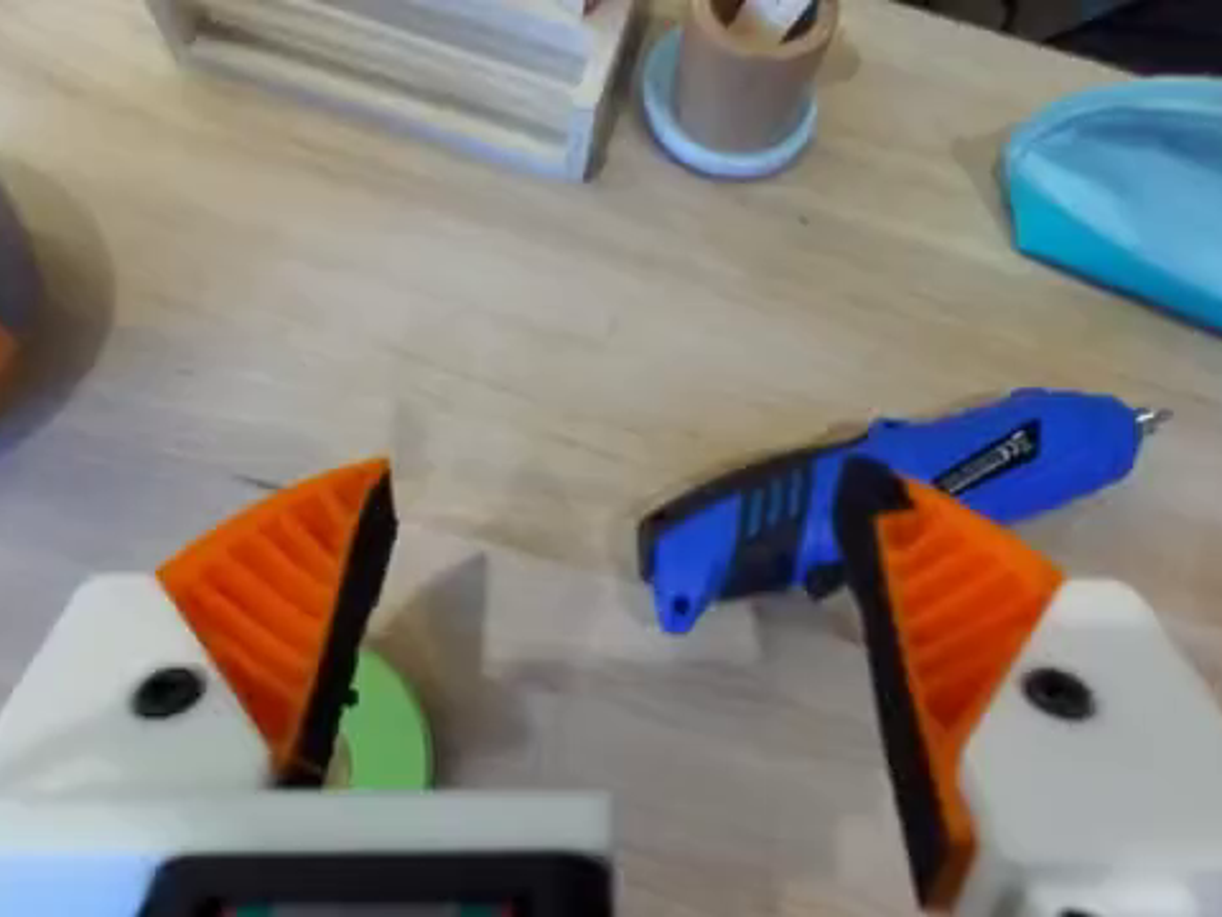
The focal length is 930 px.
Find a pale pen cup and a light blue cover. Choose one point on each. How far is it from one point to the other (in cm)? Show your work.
Pale pen cup: at (737, 90), depth: about 36.8 cm
Light blue cover: at (1220, 189), depth: about 37.2 cm
Offset across the image: about 19.8 cm
Depth offset = 37.2 - 36.8 = 0.4 cm
Straight-line distance = sqrt(offset across the image^2 + depth offset^2) = sqrt(19.8^2 + 0.4^2) = 19.8 cm
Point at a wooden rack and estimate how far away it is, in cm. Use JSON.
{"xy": [408, 64], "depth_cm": 38.3}
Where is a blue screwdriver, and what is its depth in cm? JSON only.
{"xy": [1067, 449], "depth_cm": 33.8}
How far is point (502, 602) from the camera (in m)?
0.34
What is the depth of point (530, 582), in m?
0.35
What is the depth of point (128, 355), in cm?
35.3
